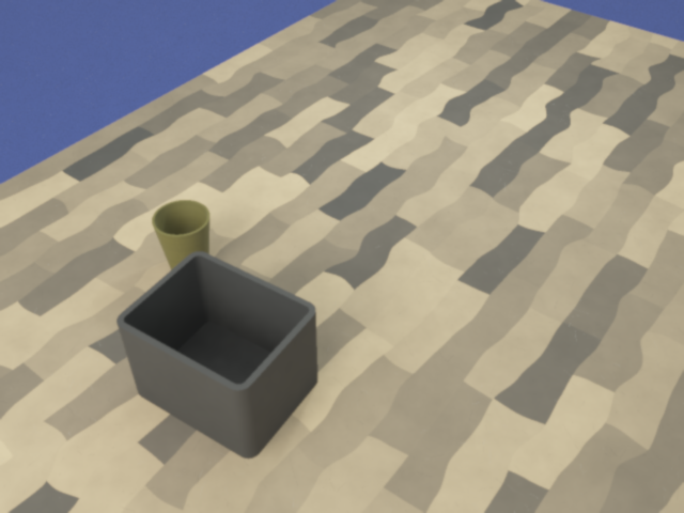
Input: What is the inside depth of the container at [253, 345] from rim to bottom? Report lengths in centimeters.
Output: Roughly 11 cm
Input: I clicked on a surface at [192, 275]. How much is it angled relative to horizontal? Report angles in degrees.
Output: Roughly 90 degrees
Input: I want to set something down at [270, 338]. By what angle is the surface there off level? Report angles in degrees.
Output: Roughly 90 degrees
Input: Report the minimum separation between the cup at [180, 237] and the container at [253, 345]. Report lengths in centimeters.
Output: Roughly 7 cm
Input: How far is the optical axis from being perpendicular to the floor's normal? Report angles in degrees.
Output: Roughly 43 degrees
